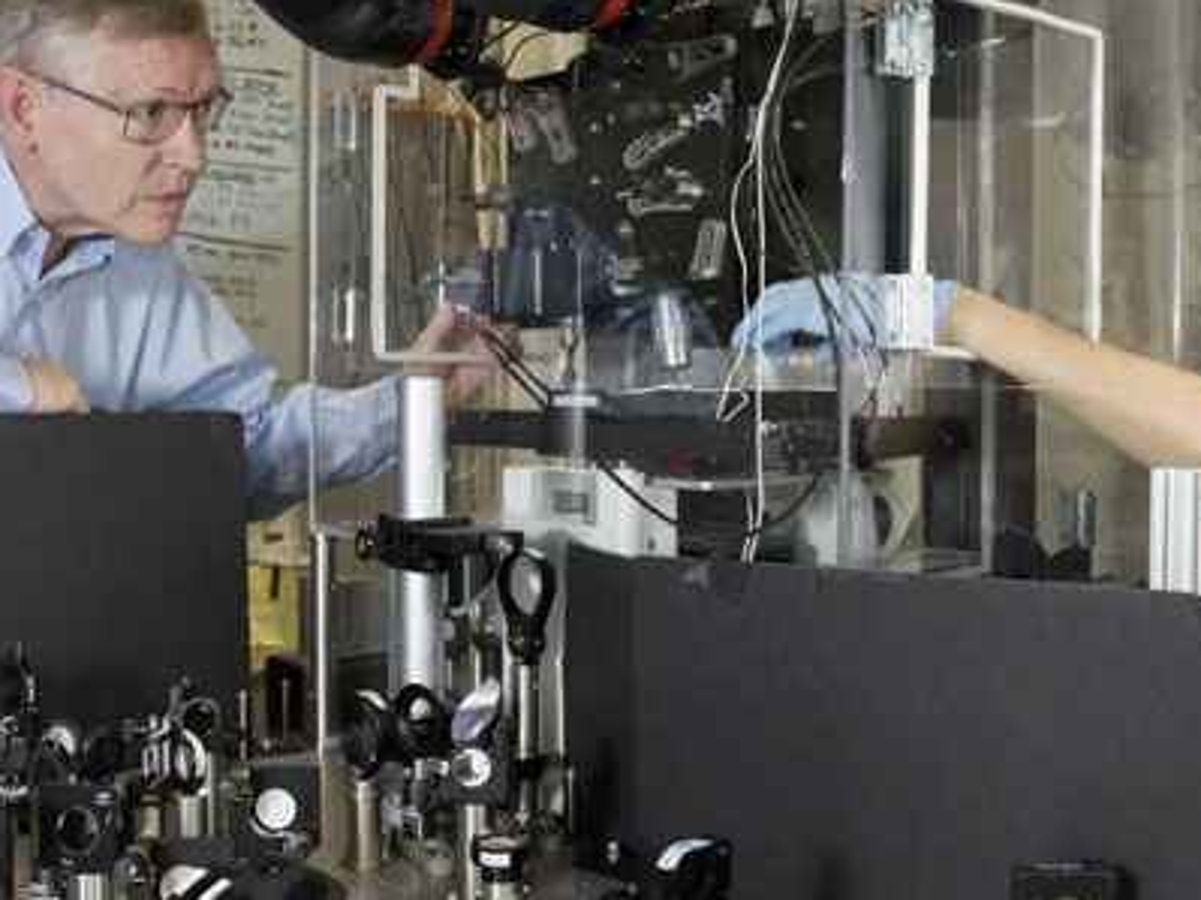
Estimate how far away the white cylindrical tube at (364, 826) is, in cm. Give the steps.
Edge pixels: (366, 779), (366, 874)
Physical size ≈ 8.9 cm
Size in the image = 874 − 779 = 95 px
Focal length ≈ 1640 px
Depth = focal length × physical size / size in the image = 1640 × 8.9 / 95 = 153.6 cm
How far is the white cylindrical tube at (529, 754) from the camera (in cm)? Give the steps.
Edge pixels: (529, 665), (529, 825)
Physical size ≈ 15.5 cm
Size in the image = 825 − 665 = 160 px
Depth = focal length × physical size / size in the image = 1640 × 15.5 / 160 = 158.9 cm
